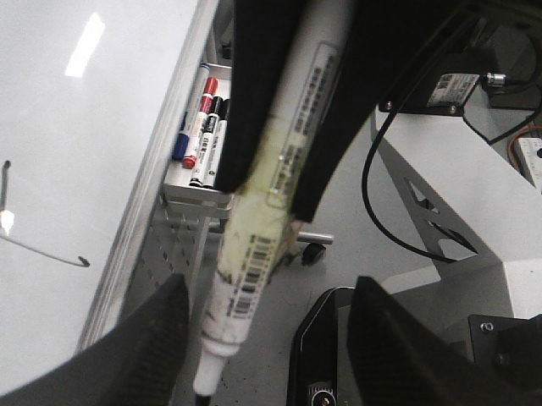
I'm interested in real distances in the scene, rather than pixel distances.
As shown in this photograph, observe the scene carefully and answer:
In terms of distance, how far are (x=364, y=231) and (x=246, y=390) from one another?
569mm

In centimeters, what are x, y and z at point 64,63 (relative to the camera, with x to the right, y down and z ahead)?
(-13.7, -8.1, 28.0)

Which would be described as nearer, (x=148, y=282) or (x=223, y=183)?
(x=223, y=183)

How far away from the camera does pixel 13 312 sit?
22.1 centimetres

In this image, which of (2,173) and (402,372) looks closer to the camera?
(402,372)

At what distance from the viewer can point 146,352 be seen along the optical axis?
77 millimetres

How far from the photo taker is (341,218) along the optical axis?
132.8 cm

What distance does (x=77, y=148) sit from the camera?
27.1 centimetres

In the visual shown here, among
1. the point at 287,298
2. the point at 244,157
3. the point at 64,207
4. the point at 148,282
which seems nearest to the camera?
the point at 244,157

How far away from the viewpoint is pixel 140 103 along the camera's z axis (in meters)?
0.316

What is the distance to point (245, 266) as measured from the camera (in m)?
0.102

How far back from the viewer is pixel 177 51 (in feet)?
1.176

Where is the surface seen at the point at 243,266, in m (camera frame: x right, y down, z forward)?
(-0.007, 0.020, 0.102)

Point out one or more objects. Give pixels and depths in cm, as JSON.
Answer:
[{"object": "marker", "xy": [253, 253], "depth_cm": 10.1}]

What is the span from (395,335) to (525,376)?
0.316m

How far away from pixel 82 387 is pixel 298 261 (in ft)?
3.916

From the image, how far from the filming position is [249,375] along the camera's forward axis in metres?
1.056
